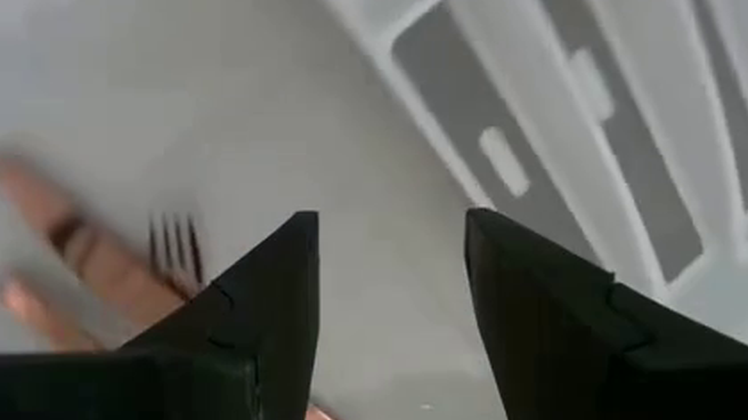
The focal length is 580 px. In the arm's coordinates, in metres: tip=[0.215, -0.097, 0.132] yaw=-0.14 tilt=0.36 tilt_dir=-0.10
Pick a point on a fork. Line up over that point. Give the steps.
Fork: at (178, 250)
Going straight down, the gripper lands at: (243, 78)
Offset right in the image ≈ -0.032 m
Offset up in the image ≈ -0.073 m
Image right, in the arm's axes = (cos(yaw), sin(yaw)) = (cos(-0.14), sin(-0.14)) = (0.990, -0.140)
Image up, in the arm's axes = (-sin(yaw), cos(yaw)) = (0.140, 0.990)
Move = offset right × image right + offset up × image up = -0.032 × (0.990, -0.140) + (-0.073) × (0.140, 0.990) = (-0.042, -0.068) m
Target = tip + move = (0.215, -0.097) + (-0.042, -0.068) = (0.173, -0.165) m
Distance to move = √((-0.042)² + (-0.068)²) = 0.080 m
Lined up already (within 0.02 m)? 0.080 ≥ 0.02, so no
